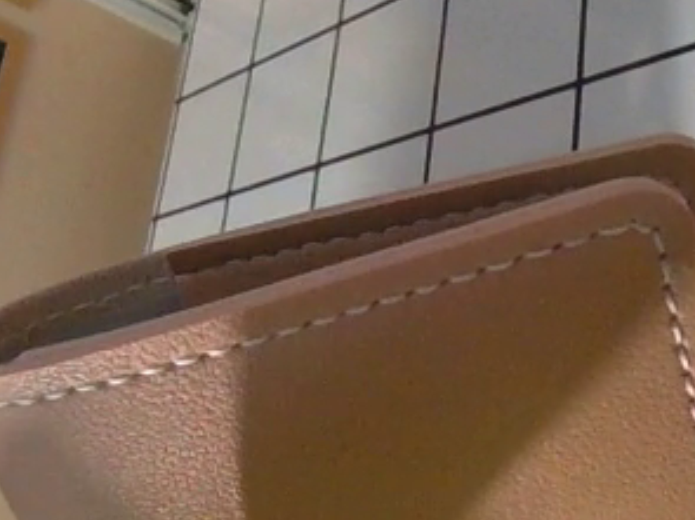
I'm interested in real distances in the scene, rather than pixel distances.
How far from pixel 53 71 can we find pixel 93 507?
2.524 feet

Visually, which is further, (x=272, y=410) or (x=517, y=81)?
(x=517, y=81)

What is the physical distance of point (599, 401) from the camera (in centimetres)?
7.8

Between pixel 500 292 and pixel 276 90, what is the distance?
0.59 meters

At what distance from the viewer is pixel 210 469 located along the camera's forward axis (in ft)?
0.27

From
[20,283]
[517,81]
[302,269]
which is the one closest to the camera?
[302,269]

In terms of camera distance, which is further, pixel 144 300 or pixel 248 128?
pixel 248 128

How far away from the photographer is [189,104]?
0.75 m

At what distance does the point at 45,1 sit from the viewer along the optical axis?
31.86 inches

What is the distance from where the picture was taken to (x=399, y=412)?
8.0 cm

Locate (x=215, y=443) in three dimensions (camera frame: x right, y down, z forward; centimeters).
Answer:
(-1.1, 1.6, 8.2)

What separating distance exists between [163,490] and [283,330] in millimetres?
19

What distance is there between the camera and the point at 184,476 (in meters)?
0.08

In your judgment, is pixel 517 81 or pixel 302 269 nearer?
pixel 302 269

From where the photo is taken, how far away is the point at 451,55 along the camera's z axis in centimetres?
52.0

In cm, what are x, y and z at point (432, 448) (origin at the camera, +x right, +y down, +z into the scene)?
(0.8, 1.7, 8.1)

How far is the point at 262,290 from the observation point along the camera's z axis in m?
0.08

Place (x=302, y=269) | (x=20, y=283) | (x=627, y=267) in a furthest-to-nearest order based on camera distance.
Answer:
(x=20, y=283) → (x=302, y=269) → (x=627, y=267)

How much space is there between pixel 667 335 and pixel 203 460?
0.136 feet

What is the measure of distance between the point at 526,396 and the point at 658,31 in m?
0.37

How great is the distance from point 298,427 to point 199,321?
12mm

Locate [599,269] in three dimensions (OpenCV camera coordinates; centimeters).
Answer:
(2.0, 0.1, 7.4)

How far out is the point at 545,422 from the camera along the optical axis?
79 millimetres
